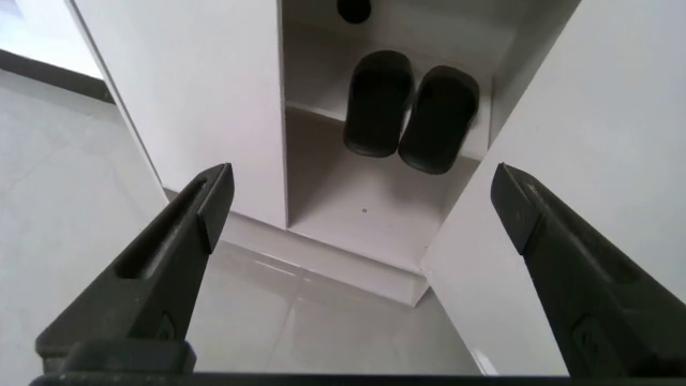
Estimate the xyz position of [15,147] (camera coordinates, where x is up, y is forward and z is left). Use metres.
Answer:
(0.109, 0.864, 0.801)

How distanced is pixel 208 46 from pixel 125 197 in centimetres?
56.8

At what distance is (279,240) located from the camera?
74.0cm

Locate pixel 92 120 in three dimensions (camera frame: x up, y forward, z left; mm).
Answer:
(189, 931, 658)

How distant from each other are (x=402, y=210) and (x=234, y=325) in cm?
38.3

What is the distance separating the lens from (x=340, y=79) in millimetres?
535

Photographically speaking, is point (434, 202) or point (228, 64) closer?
point (228, 64)

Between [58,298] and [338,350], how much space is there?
0.54 meters

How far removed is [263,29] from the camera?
0.35 meters

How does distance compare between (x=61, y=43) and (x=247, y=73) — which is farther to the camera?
(x=61, y=43)

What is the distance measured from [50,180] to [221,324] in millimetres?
552

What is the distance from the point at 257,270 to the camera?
2.374ft

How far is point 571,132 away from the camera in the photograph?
11.63 inches

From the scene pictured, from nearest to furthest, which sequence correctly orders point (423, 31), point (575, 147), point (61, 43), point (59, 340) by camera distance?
point (59, 340) → point (575, 147) → point (423, 31) → point (61, 43)

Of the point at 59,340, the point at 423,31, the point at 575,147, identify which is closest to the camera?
the point at 59,340

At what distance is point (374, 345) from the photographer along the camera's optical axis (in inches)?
25.70

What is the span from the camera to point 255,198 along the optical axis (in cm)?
57.5

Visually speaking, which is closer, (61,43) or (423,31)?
(423,31)

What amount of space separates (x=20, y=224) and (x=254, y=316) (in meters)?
0.55

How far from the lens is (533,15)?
44.6 cm

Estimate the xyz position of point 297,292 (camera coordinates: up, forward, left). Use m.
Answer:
(-0.203, 0.703, 0.083)

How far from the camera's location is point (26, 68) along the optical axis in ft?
3.23

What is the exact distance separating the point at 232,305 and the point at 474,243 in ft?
1.56
